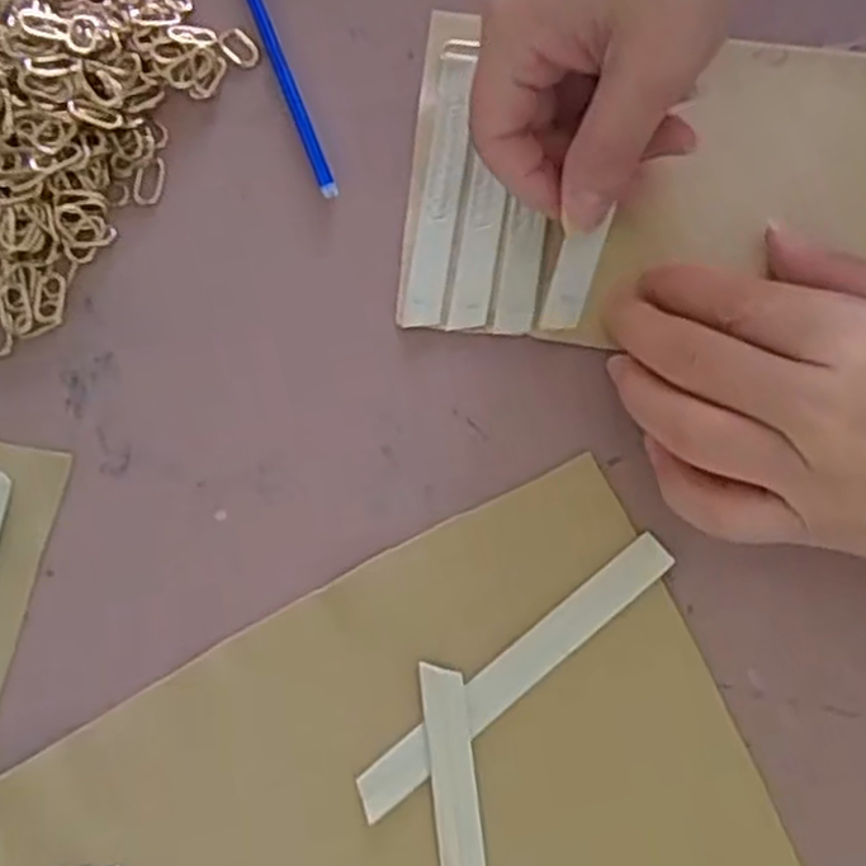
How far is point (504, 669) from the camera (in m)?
0.277
